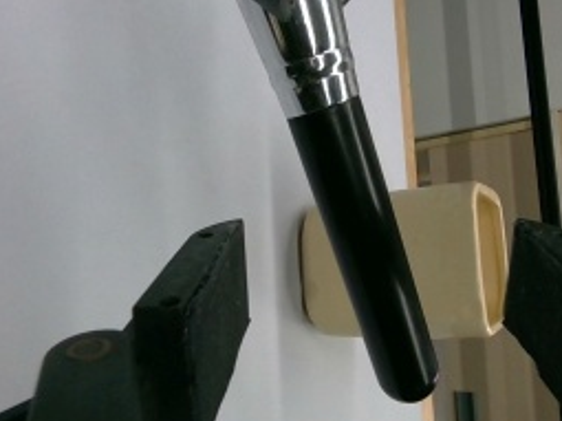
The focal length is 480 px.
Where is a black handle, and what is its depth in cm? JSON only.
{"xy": [331, 131], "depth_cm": 9.9}
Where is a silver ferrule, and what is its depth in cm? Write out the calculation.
Pixel: (303, 42)
Edge pixels: (261, 56), (344, 26)
Size in pixels = sqrt((344 - 261)^2 + (56 - 26)^2) = 88 px
Actual size: about 1.8 cm
Distance = focal length * actual size / size in pixels = 480 * 1.8 / 88 = 9.8 cm
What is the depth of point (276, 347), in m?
0.267
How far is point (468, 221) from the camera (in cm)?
24.2
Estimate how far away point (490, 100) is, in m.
1.447
